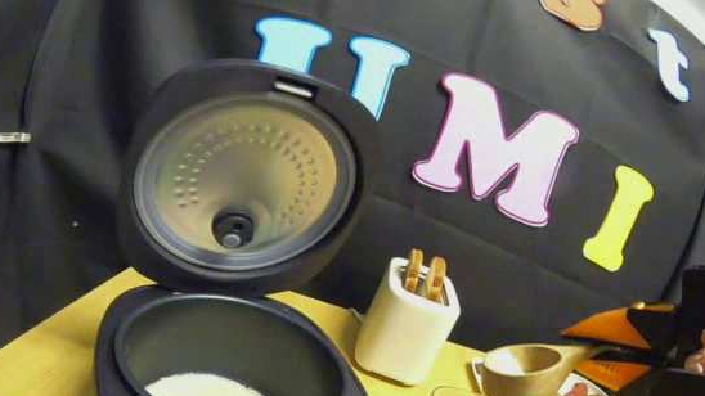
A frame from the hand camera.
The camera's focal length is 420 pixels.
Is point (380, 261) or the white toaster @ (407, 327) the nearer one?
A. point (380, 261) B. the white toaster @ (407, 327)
B.
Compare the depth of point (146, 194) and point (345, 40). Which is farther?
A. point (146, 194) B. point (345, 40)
B.
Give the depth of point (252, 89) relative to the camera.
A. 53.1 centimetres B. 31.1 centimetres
B.
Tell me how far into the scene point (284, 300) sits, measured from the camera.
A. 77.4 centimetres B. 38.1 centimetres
A.
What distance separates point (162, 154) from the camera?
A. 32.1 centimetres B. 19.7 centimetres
A.
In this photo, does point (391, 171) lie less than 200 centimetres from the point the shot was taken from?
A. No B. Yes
B.
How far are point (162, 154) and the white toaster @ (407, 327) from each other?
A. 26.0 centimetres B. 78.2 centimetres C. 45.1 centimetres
C.
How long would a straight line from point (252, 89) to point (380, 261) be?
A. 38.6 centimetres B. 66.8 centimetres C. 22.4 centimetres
B.
